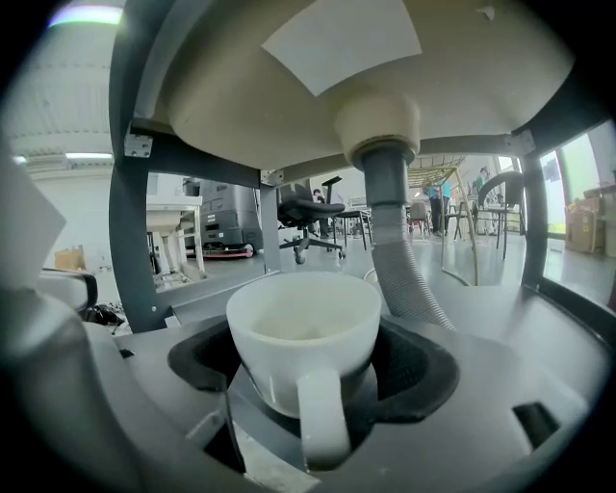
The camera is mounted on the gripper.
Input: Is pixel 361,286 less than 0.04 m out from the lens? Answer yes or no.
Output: no
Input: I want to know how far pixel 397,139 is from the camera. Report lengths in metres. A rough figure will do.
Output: about 0.09 m
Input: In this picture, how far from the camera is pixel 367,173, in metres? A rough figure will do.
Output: about 0.12 m
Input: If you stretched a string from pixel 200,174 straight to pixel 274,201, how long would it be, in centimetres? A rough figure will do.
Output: about 21 cm
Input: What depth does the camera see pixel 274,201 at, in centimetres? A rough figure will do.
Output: about 42 cm
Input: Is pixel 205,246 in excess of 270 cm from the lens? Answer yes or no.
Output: no
